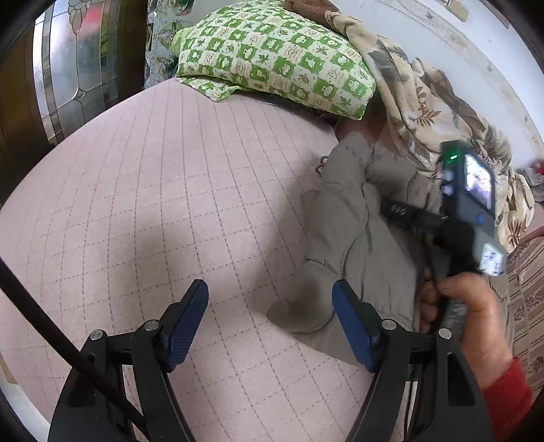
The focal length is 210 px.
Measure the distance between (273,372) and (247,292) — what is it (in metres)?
0.086

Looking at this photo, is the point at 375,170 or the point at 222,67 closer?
the point at 375,170

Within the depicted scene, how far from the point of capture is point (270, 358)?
17.1 centimetres

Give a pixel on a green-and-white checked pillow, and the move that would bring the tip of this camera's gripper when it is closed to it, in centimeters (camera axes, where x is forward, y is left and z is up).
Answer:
(272,54), offset (19.4, -0.3, 39.0)

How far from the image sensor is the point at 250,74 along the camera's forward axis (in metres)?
0.369

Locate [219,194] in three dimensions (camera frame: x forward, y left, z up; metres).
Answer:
(0.268, 0.067, 0.042)

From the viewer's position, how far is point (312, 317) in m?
0.154

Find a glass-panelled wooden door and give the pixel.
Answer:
(74, 61)

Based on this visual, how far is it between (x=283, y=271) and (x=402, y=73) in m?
0.550

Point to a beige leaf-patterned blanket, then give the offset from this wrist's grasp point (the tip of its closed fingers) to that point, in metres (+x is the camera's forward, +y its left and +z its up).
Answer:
(424, 101), offset (0.217, -0.389, 0.350)

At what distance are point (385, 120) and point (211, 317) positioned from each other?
20.36 inches

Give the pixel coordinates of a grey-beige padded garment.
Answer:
(353, 231)

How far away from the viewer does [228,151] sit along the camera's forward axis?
0.325m

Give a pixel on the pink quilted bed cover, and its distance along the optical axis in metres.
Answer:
(153, 190), 0.243 metres

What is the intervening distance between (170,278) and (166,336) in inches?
5.46

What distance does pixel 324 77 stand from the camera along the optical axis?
12.65 inches

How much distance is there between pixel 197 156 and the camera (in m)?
0.300

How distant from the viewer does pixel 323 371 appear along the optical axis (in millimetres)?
173

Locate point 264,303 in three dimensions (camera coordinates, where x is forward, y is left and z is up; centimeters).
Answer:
(20.3, 0.7, -7.8)

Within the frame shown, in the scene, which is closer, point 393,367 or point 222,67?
point 393,367

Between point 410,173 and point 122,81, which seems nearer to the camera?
point 410,173

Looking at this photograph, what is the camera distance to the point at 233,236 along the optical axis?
23.8 cm
